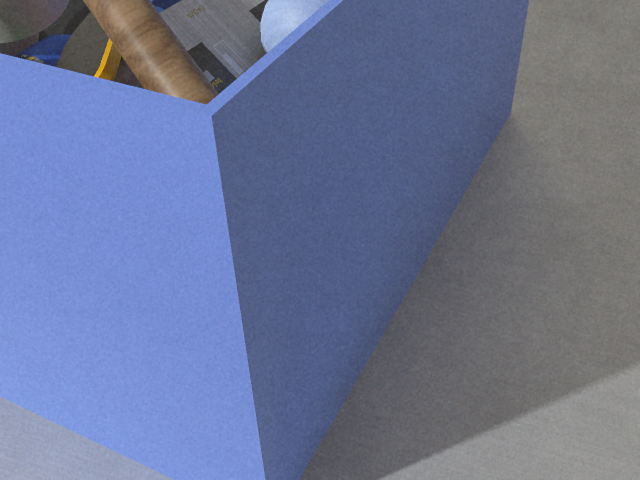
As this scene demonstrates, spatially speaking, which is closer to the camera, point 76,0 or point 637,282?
point 637,282

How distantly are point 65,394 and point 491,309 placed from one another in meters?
0.244

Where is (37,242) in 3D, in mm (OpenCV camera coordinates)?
(-108, 1, 278)

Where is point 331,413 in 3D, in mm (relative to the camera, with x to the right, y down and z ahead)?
(6, 89, 374)

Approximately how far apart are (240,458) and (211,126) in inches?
6.62

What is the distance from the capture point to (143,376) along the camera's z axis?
306 millimetres

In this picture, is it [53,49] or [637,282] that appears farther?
[53,49]

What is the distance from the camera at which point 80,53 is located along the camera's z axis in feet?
1.280

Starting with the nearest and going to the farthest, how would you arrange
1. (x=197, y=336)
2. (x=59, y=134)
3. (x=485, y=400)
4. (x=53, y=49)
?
(x=59, y=134)
(x=197, y=336)
(x=485, y=400)
(x=53, y=49)

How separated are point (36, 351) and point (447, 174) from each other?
0.261 m

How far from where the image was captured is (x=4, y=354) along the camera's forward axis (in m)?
0.361

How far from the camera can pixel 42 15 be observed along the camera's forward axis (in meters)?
0.515

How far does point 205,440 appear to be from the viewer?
31.6cm

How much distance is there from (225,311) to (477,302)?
233mm

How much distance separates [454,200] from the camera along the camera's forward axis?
0.500 m

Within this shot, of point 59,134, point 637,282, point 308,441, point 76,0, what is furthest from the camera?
point 76,0

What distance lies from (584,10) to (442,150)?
0.417 m

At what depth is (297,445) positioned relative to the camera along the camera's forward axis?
33.9cm

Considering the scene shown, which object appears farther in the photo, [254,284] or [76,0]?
[76,0]

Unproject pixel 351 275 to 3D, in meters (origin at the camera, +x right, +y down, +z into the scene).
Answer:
(0.015, 0.017, 0.341)

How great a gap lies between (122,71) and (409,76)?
137 mm

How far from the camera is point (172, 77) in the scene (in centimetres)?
30.3

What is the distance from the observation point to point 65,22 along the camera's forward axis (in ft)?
2.036
